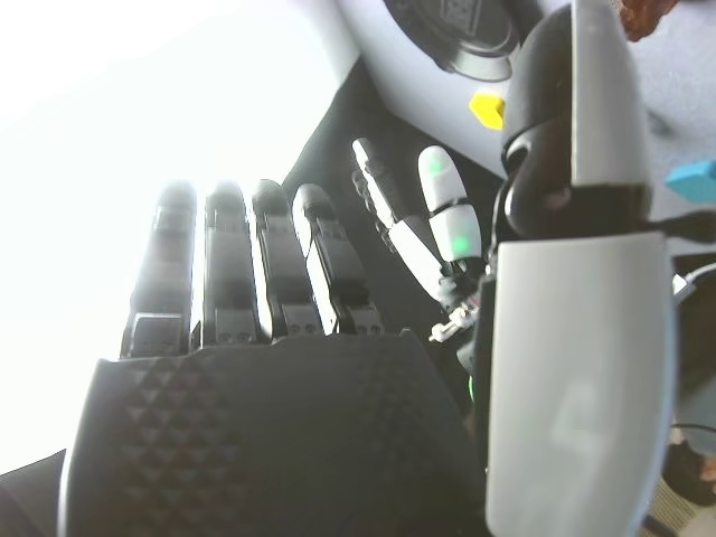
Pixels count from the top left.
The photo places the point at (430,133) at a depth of 73 cm.
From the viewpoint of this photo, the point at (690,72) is 22 cm away.
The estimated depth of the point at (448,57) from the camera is 37 cm.
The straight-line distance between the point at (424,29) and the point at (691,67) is 24 cm.
